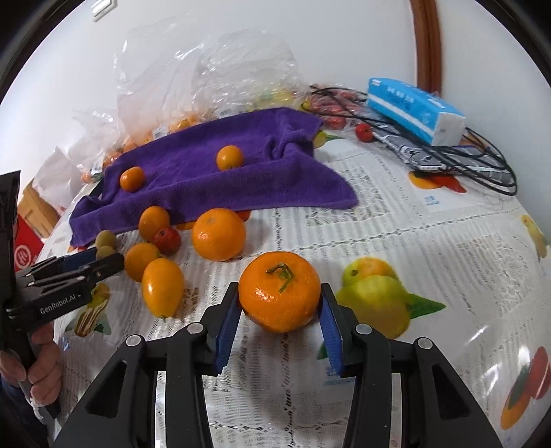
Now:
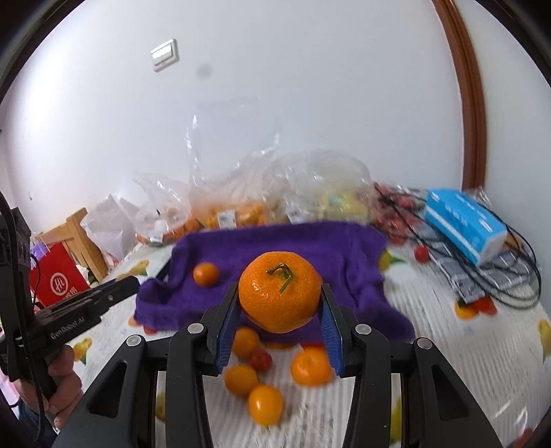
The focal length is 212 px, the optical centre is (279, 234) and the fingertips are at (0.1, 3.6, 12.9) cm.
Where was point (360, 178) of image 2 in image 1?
[286, 62]
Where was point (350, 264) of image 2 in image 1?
[277, 142]
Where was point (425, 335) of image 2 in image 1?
[372, 202]
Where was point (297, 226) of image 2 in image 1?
[224, 120]
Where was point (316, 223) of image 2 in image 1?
[244, 114]
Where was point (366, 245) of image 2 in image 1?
[297, 124]
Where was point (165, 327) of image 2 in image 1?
[92, 236]
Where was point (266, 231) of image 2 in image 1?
[194, 131]
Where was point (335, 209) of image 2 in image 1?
[265, 103]
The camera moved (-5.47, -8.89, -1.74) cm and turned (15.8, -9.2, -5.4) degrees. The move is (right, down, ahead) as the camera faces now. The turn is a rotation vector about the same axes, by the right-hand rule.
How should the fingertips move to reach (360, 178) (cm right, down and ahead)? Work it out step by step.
In image 1: (286, 62)
Lens distortion: too large to triangulate
Depth by eye ≈ 30.8 cm
Right of the camera ≈ 12.6 cm
Down from the camera ≈ -8.8 cm
From the fingertips = (right, down, depth) − fingertips = (12.6, -8.8, 30.8) − (0.1, 3.6, 12.9) = (12.5, -12.4, 17.9) cm
Is that point where the fingertips would close? no
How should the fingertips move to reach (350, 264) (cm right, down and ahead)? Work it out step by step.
In image 1: (277, 142)
Lens distortion: too large to triangulate
Depth by eye ≈ 29.7 cm
Right of the camera ≈ 10.3 cm
Down from the camera ≈ 4.4 cm
From the fingertips = (right, down, depth) − fingertips = (10.3, 4.4, 29.7) − (0.1, 3.6, 12.9) = (10.2, 0.8, 16.8) cm
Is that point where the fingertips would close? no
